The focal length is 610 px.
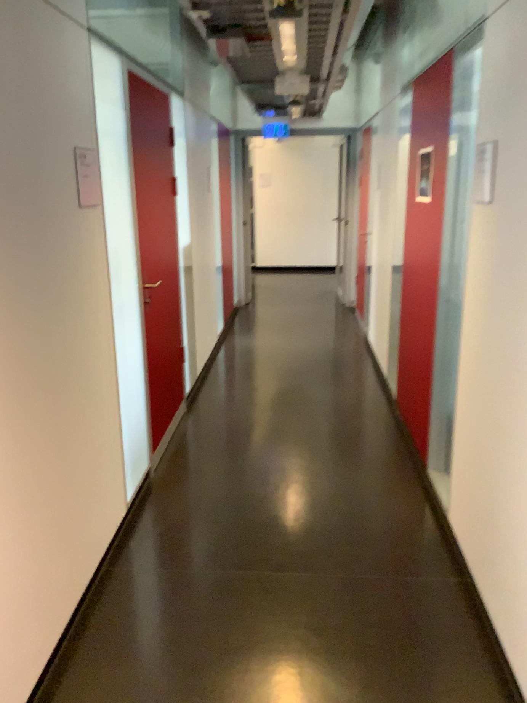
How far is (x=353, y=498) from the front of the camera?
10.3 feet

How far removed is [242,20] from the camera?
290 cm

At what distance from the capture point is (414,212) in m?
3.69

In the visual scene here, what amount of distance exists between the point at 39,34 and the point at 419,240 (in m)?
2.39

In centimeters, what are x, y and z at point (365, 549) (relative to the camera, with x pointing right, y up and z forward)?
(45, -88, 270)

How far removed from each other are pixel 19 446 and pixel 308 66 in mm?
2958

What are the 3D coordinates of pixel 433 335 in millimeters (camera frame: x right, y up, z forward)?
(861, 82, 3063)

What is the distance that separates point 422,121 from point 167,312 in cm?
188

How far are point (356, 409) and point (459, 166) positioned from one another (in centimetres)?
200

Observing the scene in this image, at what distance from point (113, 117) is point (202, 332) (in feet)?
8.02

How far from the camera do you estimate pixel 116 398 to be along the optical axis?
2.68 metres

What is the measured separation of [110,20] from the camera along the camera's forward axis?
2554 millimetres

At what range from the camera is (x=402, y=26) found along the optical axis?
454cm

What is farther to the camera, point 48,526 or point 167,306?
point 167,306

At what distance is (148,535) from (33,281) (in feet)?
4.68

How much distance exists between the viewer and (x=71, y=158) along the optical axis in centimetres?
207

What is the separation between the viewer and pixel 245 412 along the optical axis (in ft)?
14.1

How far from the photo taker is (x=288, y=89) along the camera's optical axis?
4.59 m

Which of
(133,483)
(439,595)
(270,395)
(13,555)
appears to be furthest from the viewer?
(270,395)

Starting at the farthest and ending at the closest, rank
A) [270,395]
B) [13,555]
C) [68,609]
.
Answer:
[270,395]
[68,609]
[13,555]

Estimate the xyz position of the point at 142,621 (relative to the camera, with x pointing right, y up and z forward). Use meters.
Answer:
(-0.45, -1.00, 2.28)

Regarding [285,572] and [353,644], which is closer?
[353,644]
